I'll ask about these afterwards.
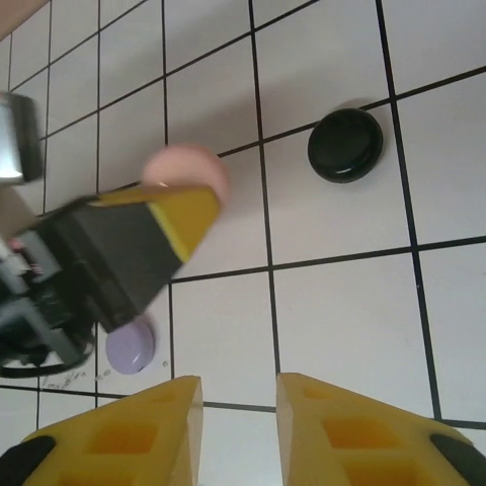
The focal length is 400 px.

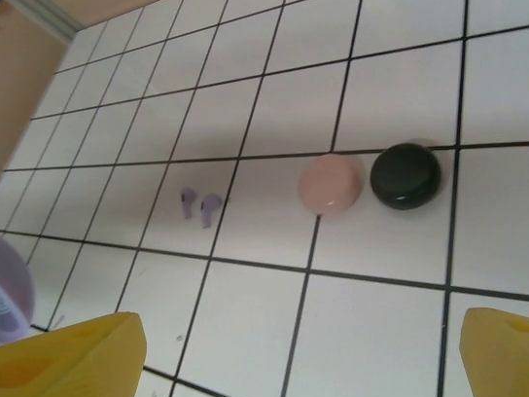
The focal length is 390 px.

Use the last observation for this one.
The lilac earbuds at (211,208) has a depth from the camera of 36 centimetres.
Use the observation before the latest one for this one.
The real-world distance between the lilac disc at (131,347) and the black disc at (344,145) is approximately 24 centimetres.
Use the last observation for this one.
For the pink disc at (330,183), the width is 5 centimetres.
